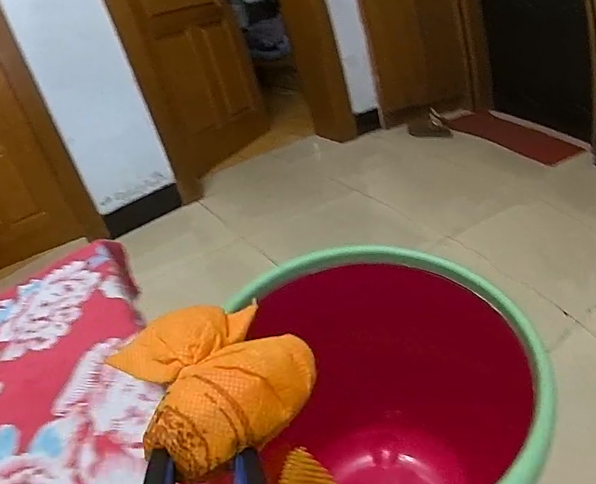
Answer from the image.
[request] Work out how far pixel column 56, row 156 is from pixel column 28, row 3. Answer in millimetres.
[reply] about 670 millimetres
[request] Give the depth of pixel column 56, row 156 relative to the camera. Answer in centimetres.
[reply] about 151.3 centimetres
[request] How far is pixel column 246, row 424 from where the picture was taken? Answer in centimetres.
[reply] about 10.8 centimetres
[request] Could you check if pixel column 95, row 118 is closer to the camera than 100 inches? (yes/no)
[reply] yes
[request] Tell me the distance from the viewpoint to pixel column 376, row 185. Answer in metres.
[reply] about 1.711 metres
